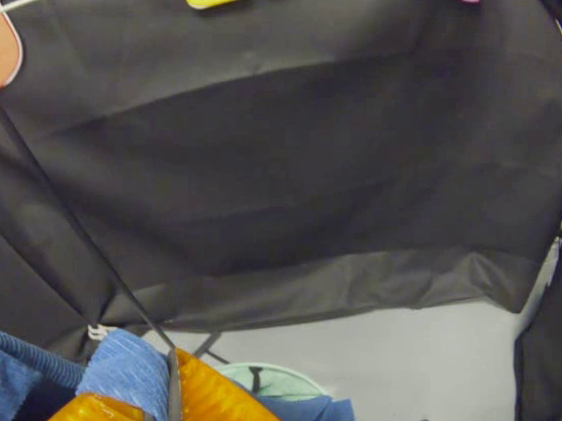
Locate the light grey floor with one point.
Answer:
(419,380)

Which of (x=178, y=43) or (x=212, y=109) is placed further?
(x=212, y=109)

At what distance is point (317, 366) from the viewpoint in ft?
2.518

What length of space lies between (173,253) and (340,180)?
478mm

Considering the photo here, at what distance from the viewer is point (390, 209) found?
31.65 inches

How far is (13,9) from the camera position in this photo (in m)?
0.333

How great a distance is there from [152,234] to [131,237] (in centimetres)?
5.6

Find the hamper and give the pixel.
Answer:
(271, 380)

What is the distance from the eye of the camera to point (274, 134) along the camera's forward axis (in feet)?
2.103

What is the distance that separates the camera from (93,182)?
622 mm

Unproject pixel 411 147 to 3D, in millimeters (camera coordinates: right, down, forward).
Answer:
(310, -156, 688)

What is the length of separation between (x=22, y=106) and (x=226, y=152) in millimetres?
439

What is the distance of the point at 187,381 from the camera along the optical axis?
10.6 cm

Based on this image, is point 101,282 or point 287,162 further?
point 101,282

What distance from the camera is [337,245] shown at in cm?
87.8

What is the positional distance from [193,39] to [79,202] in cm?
48.7

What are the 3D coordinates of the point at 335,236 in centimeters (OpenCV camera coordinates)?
(14.6, 7.5, 85.5)

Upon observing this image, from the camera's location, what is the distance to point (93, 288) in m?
0.867

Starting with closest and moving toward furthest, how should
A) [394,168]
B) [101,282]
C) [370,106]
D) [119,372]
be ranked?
[119,372] < [370,106] < [394,168] < [101,282]
